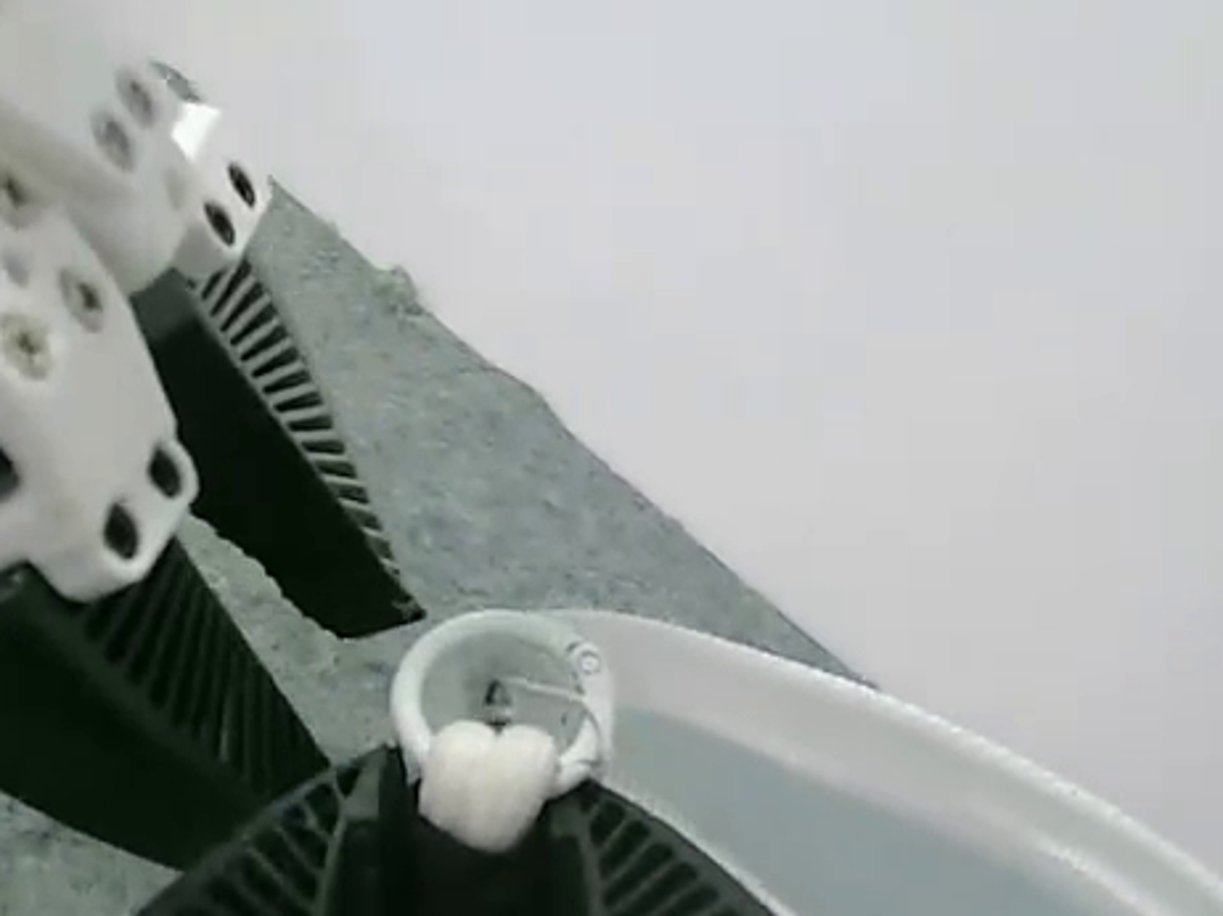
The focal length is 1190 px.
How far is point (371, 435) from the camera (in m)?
0.511
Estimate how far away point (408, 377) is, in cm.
56.2
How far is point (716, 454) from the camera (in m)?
0.584
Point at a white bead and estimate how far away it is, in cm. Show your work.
Position in the image: (477, 787)
Edges: (443, 827), (533, 726)
Span in pixels = sqrt((533 - 443)^2 + (827 - 726)^2) = 135 px
Actual span: about 1.4 cm
Distance from the camera = focal length * actual span / span in pixels = 1190 * 1.4 / 135 = 12.3 cm
